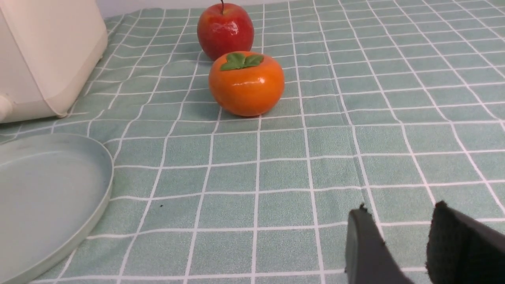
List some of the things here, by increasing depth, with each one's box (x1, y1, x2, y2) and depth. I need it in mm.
- light gray plate: [0, 134, 113, 284], 337 mm
- orange persimmon: [208, 51, 285, 117], 366 mm
- white plastic appliance: [0, 0, 108, 123], 396 mm
- red apple: [197, 0, 254, 61], 465 mm

